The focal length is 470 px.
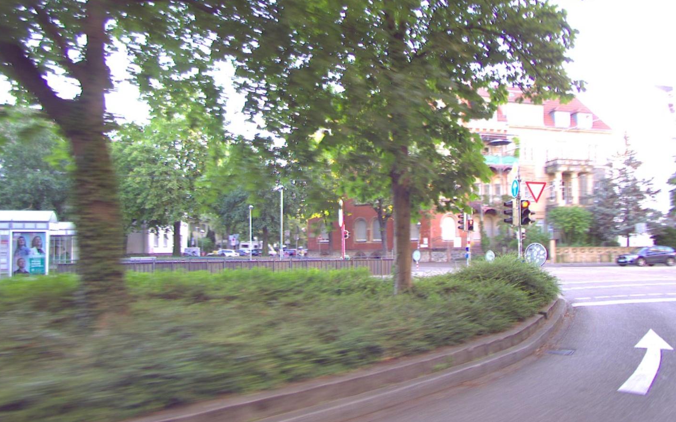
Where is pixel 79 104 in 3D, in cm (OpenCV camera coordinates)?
(-317, -125, 559)

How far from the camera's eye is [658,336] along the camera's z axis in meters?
8.08

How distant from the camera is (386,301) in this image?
8.69 metres

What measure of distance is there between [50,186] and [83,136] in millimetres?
41220

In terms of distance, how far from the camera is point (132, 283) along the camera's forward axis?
791cm

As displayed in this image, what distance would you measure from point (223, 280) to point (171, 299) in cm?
202

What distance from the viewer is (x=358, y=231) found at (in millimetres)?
52584

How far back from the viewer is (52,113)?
5572mm

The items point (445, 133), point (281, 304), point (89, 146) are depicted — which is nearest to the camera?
point (89, 146)

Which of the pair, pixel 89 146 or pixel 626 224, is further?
pixel 626 224

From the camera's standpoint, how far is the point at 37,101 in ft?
18.2

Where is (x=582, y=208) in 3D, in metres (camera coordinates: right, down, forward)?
(23.25, -0.21, 46.22)

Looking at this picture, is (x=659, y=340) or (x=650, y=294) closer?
(x=659, y=340)

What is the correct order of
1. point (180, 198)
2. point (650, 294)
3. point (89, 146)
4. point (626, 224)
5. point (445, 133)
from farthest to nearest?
point (626, 224) → point (180, 198) → point (650, 294) → point (445, 133) → point (89, 146)

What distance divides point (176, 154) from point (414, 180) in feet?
109

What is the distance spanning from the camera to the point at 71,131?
18.2ft

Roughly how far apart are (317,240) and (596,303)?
122 ft

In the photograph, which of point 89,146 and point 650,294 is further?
point 650,294

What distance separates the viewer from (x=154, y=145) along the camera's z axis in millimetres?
36879

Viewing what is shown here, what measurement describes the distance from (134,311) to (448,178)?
6.17m

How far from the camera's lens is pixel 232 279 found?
9.14m

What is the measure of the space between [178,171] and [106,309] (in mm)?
33546

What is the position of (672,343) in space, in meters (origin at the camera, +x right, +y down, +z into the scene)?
(5.17, 1.98, 7.49)
